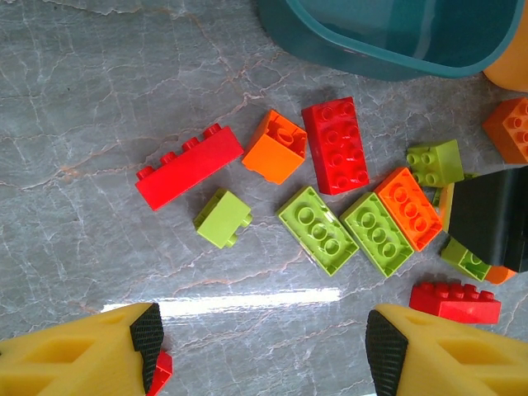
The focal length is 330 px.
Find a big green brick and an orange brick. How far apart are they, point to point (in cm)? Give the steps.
Big green brick: pixel (305, 214), depth: about 23.5 cm
Orange brick: pixel (400, 193), depth: about 25.5 cm
Offset in the image plane: about 7.9 cm
Depth offset = 25.5 - 23.5 = 2.0 cm
Straight-line distance = sqrt(offset in the image plane^2 + depth offset^2) = sqrt(7.9^2 + 2.0^2) = 8.1 cm
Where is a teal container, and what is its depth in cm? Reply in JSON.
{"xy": [391, 40], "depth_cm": 24.5}
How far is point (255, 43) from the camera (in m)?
0.221
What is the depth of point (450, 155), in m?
0.238
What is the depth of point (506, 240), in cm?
19.2
